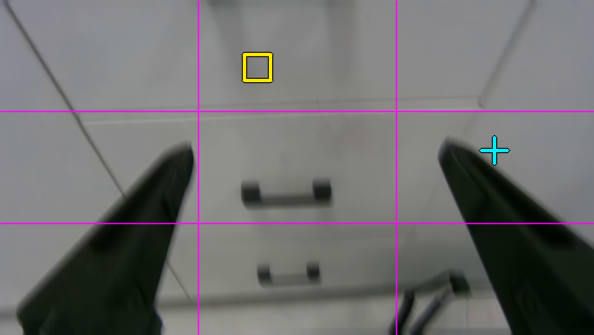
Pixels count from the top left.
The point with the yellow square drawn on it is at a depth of 0.255m.
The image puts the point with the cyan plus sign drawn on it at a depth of 0.352m.
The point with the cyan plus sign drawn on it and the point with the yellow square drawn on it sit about 0.272m from each other.
